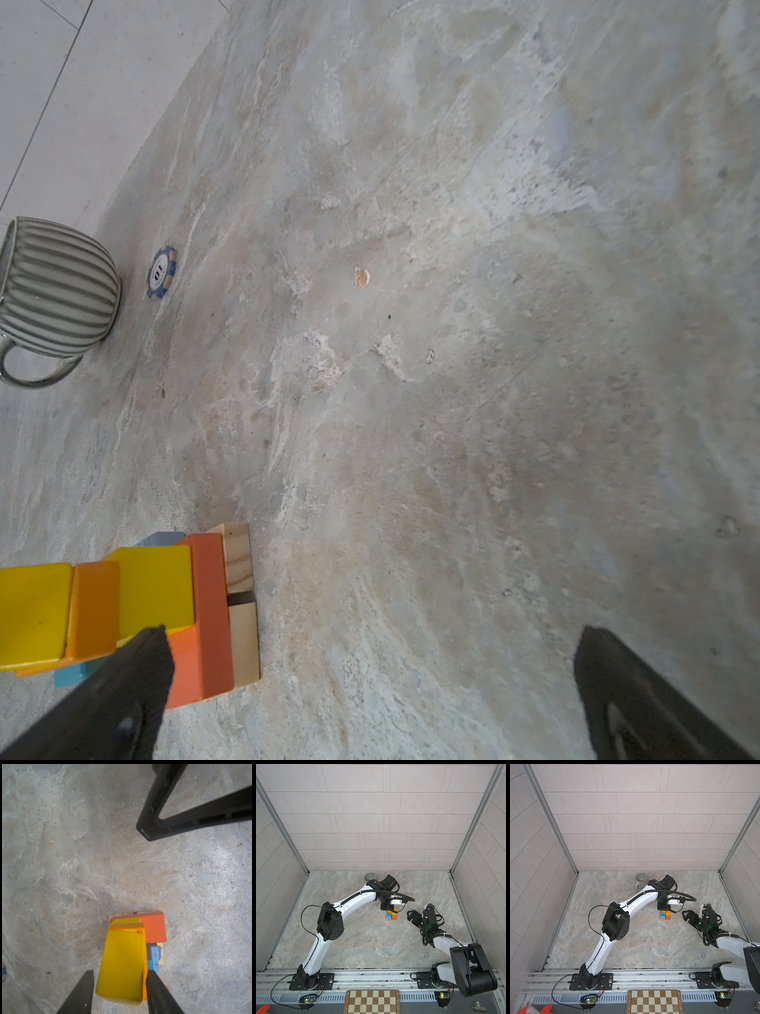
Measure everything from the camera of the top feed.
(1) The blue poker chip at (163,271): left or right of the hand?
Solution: left
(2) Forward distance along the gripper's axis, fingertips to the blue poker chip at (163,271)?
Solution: ~27.3 centimeters
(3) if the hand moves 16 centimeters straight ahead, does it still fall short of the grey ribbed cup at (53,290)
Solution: yep
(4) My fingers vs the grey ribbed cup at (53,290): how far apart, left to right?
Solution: left: 23.8 centimeters
